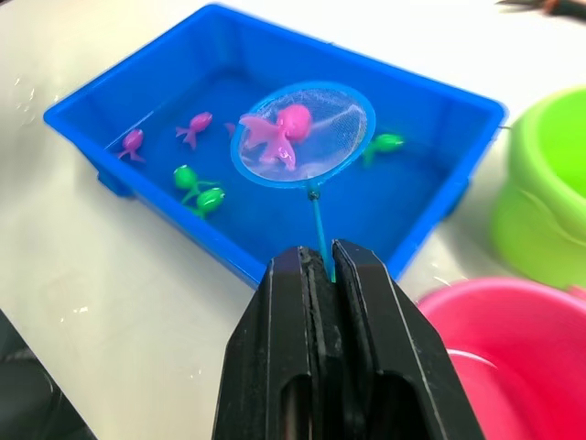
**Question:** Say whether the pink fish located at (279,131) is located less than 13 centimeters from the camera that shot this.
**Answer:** No

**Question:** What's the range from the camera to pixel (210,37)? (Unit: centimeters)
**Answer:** 35.8 centimeters

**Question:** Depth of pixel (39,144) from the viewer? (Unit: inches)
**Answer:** 15.4 inches

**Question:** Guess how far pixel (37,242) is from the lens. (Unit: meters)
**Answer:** 0.322 meters

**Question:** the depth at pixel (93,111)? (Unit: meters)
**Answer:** 0.314 meters

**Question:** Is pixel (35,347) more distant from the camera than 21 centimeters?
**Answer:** Yes

